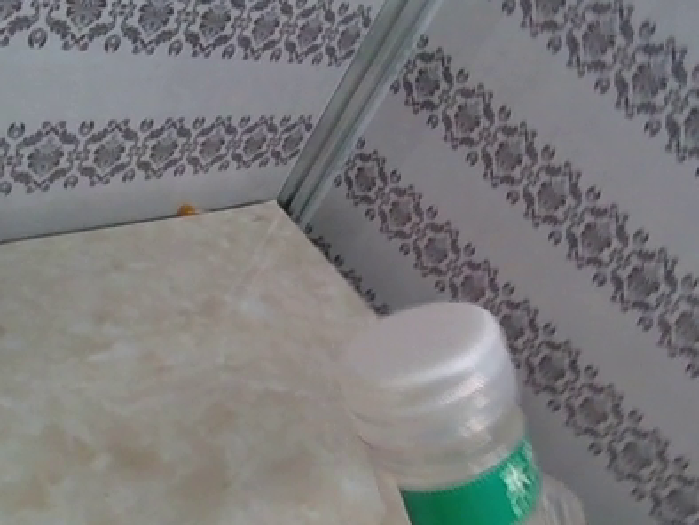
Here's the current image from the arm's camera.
Could a parallel gripper set to 8.2 cm close around the white cap at [426, 373]? (yes/no) Yes.
Looking at this photo, what's the depth of the white cap at [426, 373], in cm? Looks like 15.1 cm.
